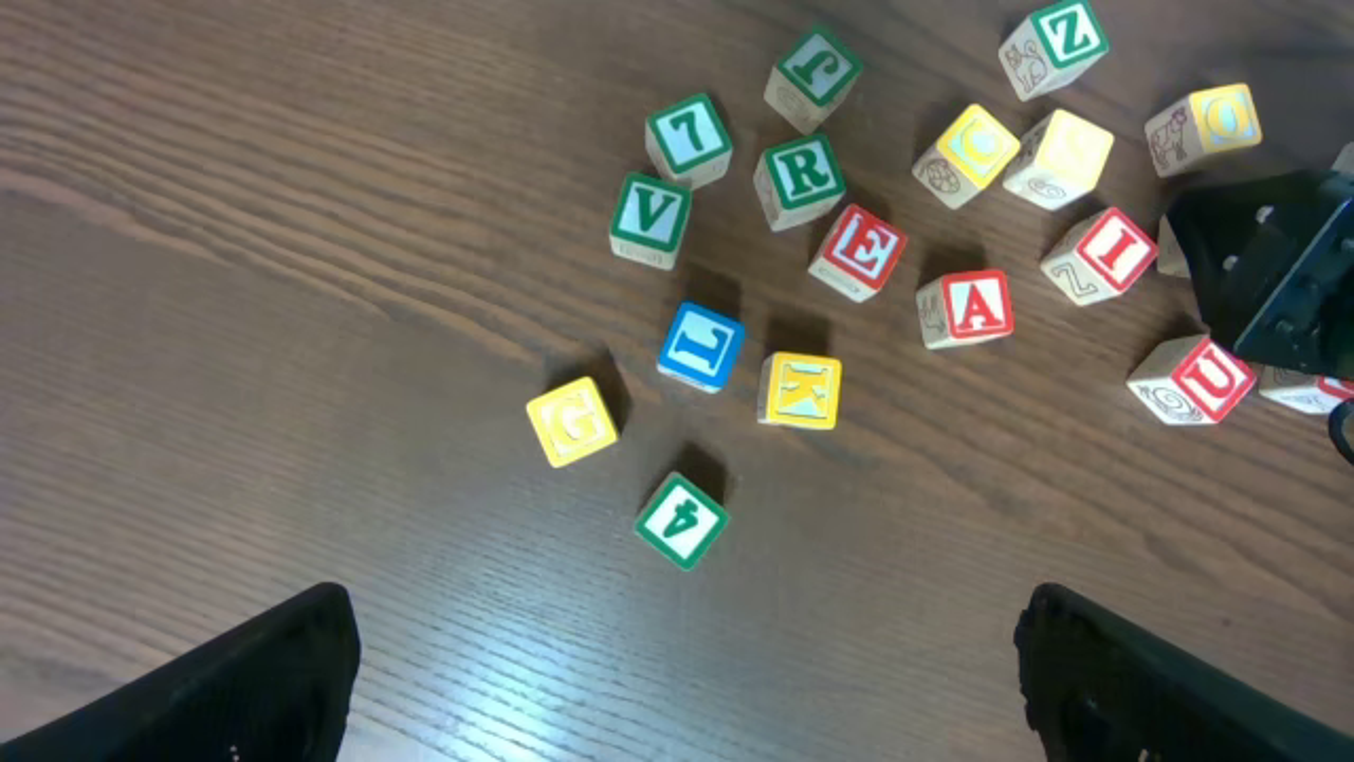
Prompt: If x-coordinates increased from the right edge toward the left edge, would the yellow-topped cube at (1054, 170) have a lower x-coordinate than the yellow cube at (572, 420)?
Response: Yes

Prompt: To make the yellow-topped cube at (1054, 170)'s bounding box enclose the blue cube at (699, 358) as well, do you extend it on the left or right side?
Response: Left

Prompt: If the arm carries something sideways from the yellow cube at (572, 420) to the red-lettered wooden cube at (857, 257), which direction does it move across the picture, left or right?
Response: Right

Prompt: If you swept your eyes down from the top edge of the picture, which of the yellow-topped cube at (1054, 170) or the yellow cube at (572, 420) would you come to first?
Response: The yellow-topped cube

